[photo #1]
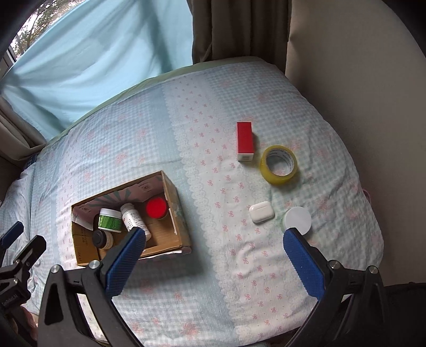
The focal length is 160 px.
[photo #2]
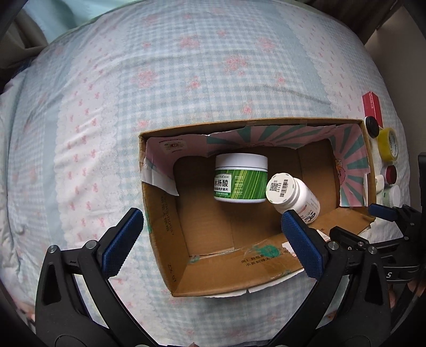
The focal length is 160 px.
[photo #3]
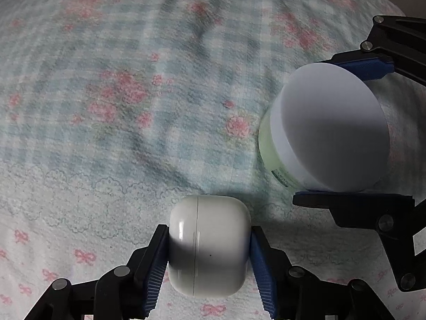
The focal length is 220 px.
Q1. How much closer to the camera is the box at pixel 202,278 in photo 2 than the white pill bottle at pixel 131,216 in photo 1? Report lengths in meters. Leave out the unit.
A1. 0.210

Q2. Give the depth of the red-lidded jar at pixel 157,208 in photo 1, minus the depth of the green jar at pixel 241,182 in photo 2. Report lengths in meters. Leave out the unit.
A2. 0.190

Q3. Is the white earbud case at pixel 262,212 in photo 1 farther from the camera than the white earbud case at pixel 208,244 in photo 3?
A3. yes

